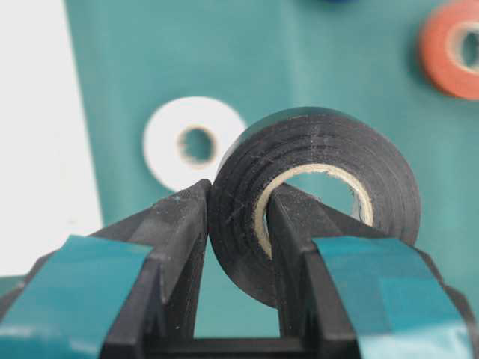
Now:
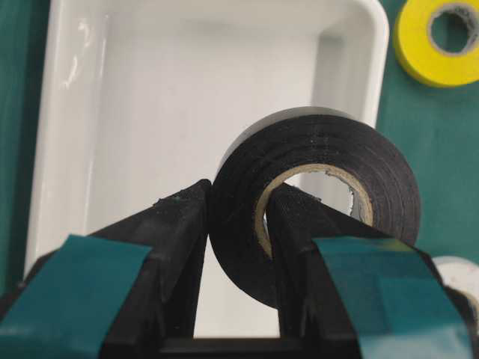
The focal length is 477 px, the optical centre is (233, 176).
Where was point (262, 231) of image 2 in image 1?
moved
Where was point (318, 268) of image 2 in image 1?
on the gripper
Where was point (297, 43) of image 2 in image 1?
out of view
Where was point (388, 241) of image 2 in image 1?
on the gripper
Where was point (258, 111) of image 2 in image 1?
out of view
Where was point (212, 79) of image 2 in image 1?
out of view
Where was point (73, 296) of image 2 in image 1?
on the gripper
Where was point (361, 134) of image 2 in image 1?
moved
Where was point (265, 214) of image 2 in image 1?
moved
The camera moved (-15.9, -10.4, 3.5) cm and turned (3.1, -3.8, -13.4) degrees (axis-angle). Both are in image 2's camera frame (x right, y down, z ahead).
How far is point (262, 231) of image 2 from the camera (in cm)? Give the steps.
In image 1: it moved, so can't triangulate
Estimated depth: about 14.5 cm
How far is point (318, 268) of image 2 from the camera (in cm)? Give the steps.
In image 1: it moves with the camera, so can't triangulate
Estimated depth: about 9.3 cm
